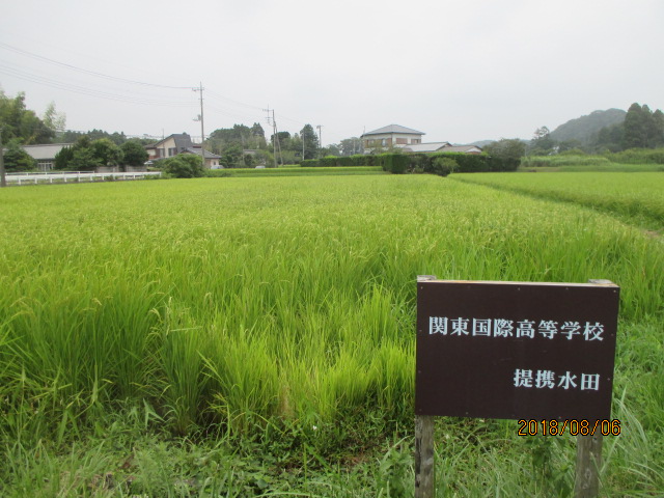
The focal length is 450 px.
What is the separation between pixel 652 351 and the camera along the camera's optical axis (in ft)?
8.59

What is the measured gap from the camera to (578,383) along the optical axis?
54.4 inches

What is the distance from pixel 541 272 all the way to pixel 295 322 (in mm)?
2196

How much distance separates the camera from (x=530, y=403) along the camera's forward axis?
1402 mm

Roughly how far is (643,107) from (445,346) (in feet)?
223

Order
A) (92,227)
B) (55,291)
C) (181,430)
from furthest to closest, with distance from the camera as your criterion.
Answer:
(92,227) → (55,291) → (181,430)

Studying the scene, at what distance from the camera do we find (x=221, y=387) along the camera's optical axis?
2.18 meters

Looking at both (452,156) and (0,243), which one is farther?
(452,156)

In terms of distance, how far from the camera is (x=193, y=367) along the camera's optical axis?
2.12 meters

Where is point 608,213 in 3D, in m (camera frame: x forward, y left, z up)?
(10.29, -6.36, 0.82)

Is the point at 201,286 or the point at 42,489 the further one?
the point at 201,286

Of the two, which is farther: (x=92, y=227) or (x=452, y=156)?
(x=452, y=156)

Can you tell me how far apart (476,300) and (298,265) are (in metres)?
2.22

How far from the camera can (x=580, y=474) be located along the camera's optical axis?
1.41 meters

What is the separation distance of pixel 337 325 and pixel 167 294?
102cm

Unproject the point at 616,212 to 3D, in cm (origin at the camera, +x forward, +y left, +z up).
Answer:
(1027, -654, 85)

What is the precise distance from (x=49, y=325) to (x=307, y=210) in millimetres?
5795

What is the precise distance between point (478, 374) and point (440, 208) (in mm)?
6544

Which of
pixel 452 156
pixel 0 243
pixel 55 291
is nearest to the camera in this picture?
pixel 55 291

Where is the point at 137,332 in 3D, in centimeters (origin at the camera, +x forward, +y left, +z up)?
(231, 100, -43)

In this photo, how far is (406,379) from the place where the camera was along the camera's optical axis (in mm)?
2145

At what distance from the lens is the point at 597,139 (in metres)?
65.6

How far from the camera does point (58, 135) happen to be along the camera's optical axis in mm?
67375
